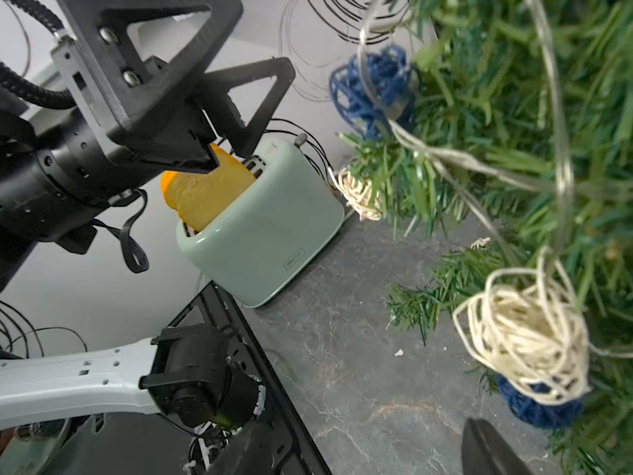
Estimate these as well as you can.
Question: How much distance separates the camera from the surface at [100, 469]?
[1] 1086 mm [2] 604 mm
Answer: 2

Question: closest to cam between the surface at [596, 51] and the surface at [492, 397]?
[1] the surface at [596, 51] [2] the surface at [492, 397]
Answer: 1

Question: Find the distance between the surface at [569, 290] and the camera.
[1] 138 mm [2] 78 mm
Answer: 2

